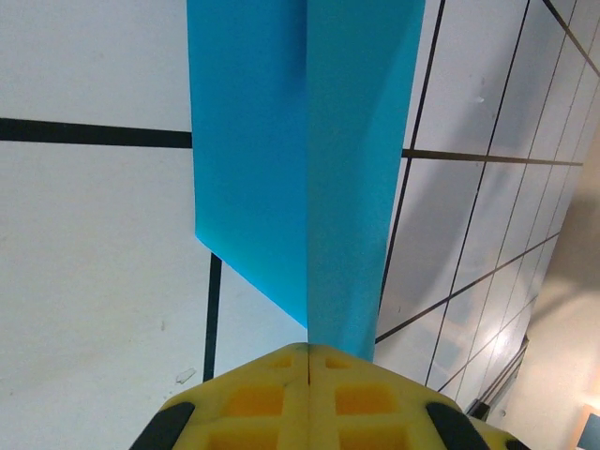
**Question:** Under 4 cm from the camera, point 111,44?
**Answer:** No.

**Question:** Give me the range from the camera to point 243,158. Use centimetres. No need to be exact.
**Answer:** 8 cm.

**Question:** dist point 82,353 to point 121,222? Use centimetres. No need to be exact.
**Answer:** 3 cm.

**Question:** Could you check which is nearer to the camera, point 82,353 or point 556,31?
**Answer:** Point 82,353.

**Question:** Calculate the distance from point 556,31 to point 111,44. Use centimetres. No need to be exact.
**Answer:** 31 cm.

